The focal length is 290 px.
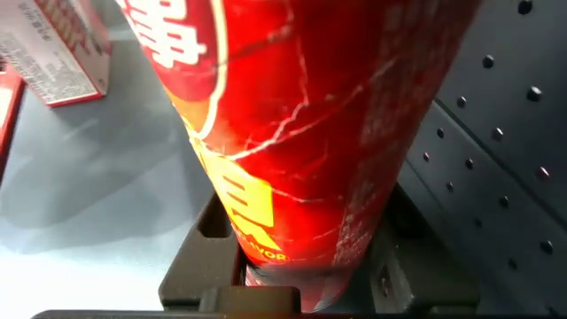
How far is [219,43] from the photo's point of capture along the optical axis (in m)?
0.036

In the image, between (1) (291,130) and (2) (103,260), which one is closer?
(1) (291,130)

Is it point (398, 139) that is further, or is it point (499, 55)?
point (499, 55)

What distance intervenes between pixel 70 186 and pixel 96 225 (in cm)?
4.9

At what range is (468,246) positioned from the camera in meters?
0.188

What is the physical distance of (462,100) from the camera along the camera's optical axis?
0.525 ft

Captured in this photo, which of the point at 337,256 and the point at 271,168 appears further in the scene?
the point at 337,256

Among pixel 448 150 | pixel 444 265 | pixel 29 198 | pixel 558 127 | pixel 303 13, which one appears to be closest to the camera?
pixel 303 13

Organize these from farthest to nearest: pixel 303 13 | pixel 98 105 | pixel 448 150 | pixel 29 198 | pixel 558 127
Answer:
1. pixel 98 105
2. pixel 29 198
3. pixel 448 150
4. pixel 558 127
5. pixel 303 13

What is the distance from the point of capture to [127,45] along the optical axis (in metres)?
0.343

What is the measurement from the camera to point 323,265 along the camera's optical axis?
0.262ft

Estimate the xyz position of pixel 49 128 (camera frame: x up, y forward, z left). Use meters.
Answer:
(0.028, 0.273, 0.219)

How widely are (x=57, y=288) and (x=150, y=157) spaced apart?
0.366ft

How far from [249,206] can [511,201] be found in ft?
0.517

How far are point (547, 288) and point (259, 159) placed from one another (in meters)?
0.184

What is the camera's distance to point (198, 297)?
70 millimetres

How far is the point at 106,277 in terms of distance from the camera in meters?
0.190

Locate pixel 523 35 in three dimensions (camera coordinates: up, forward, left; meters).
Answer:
(0.054, 0.125, -0.105)

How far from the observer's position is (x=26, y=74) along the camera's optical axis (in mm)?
241

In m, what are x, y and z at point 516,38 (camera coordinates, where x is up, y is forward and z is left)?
(0.054, 0.128, -0.105)

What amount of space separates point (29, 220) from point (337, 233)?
0.253m

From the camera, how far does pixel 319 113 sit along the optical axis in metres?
0.042

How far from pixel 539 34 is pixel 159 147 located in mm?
260
